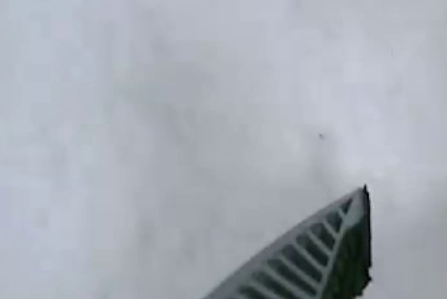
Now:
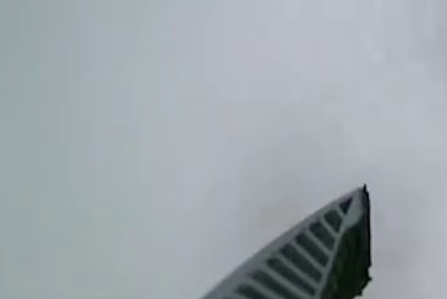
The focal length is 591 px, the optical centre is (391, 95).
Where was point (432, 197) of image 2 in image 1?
[197, 178]
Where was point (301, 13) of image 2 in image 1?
out of view
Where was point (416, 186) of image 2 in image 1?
[177, 153]
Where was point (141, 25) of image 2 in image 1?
out of view
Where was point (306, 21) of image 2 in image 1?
out of view
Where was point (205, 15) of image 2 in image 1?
out of view
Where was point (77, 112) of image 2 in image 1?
out of view
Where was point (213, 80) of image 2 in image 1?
out of view
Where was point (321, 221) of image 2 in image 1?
on the gripper
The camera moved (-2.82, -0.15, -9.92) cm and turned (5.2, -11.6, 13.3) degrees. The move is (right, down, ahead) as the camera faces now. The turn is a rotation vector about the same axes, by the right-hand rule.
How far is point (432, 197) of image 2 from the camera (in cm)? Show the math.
Same point in image 1: (197, 178)
Lens distortion: small
Corrected for the turn = (197, 178) rotated by (-5.2, 11.6, -13.3) degrees = (349, 257)
Parallax in x = 349 - 432 = -83 px
Pixels from centre = 349 - 391 = -42 px
Depth = (focal length * move right - pixels from centre * move ahead) / parallax = (591 * (-2.82) - (-42) * (-9.92)) / (-83) = (-1666.62 - 416.64) / (-83) = -2083.26 / (-83) = 25.1 cm
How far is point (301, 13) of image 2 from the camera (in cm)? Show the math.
Same point in image 1: out of view, so can't triangulate
Depth: about 29.6 cm
